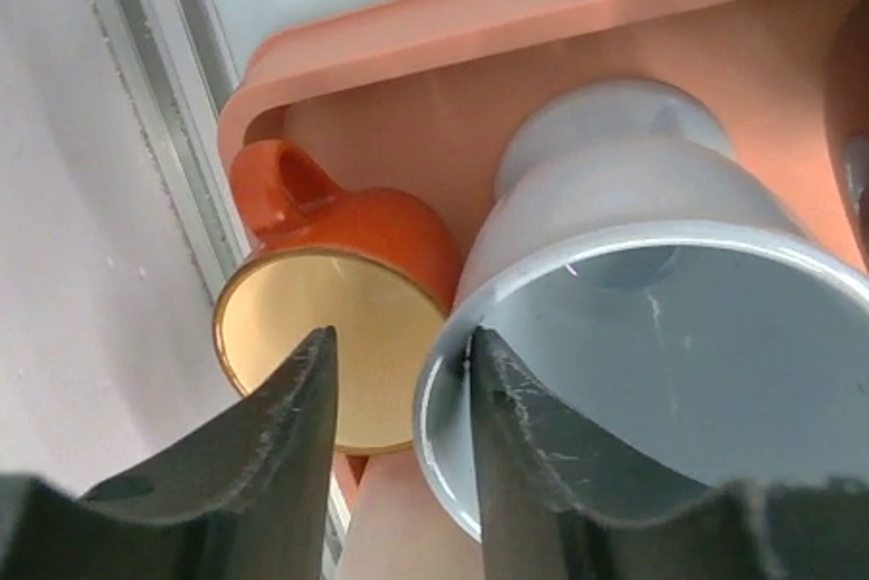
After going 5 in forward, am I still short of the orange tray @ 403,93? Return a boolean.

False

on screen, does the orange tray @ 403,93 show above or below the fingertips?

Above

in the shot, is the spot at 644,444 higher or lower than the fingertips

Lower

